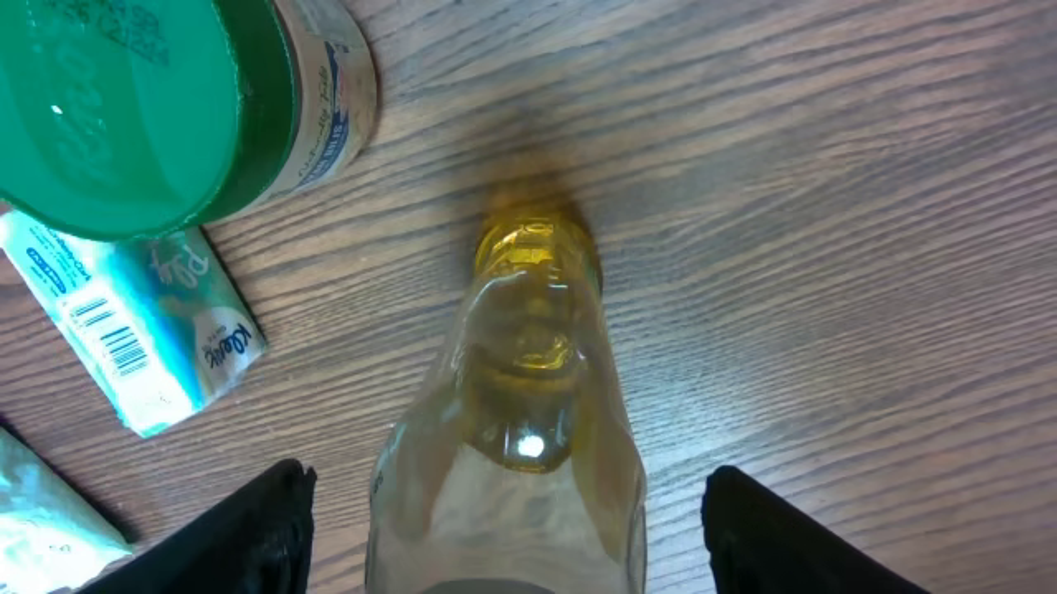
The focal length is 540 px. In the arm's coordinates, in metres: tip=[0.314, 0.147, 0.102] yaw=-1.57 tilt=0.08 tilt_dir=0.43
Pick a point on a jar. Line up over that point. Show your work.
Jar: pixel (189, 108)
Going straight down, the gripper lands at: (535, 285)
Gap right in the image ≈ -0.064 m
Gap up in the image ≈ 0.064 m
Image right, in the arm's axes = (cos(yaw), sin(yaw)) = (cos(-1.57), sin(-1.57)) = (0.001, -1.000)
Image up, in the arm's axes = (-sin(yaw), cos(yaw)) = (1.000, 0.001)
Move = gap right × image right + gap up × image up = -0.064 × (0.001, -1.000) + 0.064 × (1.000, 0.001) = (0.064, 0.064) m
New position = tip + move = (0.314, 0.147) + (0.064, 0.064) = (0.378, 0.211) m
Distance to move = √(0.064² + 0.064²) = 0.091 m
Lined up already (within 0.02 m)? 0.091 ≥ 0.02, so no
